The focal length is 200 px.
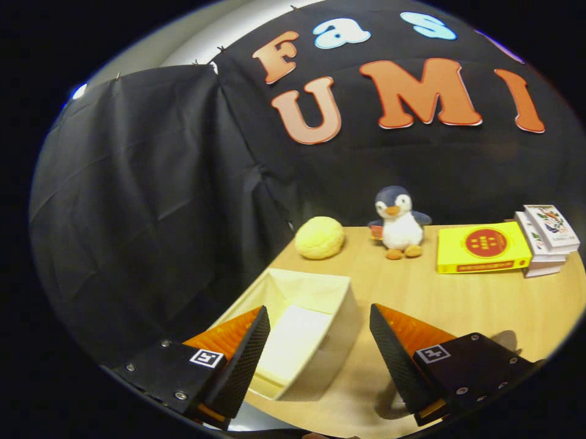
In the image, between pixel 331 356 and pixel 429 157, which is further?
pixel 429 157

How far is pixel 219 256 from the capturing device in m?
0.926

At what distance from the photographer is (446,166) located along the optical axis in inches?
19.72

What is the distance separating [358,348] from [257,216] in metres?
0.864

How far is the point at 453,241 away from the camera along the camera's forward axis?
1.353 feet

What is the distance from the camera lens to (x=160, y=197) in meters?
0.745

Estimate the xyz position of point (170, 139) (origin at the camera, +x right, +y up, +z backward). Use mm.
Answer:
(-607, 441, -766)

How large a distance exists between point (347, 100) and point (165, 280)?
1.102 m

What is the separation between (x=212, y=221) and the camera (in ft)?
3.009

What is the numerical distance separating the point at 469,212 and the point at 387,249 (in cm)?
36.3

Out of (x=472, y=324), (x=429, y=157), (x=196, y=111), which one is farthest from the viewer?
(x=196, y=111)

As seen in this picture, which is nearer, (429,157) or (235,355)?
(235,355)

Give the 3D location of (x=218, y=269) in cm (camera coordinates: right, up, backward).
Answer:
(-37.1, -27.6, -91.2)

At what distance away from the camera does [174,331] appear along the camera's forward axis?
26.35 inches

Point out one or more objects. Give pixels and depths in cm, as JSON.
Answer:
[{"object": "cream box", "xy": [314, 317], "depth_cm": 39.7}]

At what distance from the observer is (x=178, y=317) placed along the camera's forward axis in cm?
70.8

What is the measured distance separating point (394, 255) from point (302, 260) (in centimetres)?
30.5

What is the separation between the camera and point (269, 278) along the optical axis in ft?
1.339
